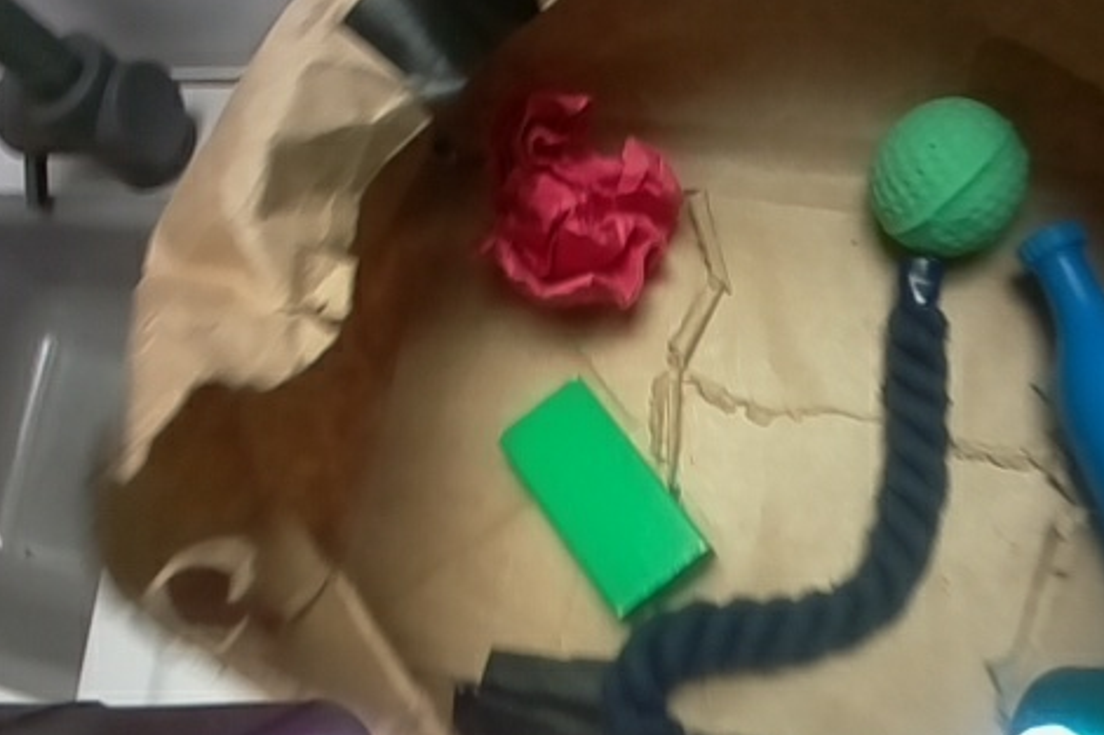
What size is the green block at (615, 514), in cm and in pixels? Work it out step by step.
Real size ~ 6.0 cm
Edge pixels: (538, 405), (668, 589)
Size in pixels = sqrt((668 - 538)**2 + (589 - 405)**2) = 225 px
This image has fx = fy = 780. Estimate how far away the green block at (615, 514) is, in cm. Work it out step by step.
Depth = focal length * real size / size in pixels = 780 * 6.0 / 225 = 20.8 cm
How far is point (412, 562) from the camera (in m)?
0.22
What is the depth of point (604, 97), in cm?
21.3
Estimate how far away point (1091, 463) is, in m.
0.19
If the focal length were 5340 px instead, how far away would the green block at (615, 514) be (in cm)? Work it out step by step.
Depth = focal length * real size / size in pixels = 5340 * 6.0 / 225 = 142.4 cm
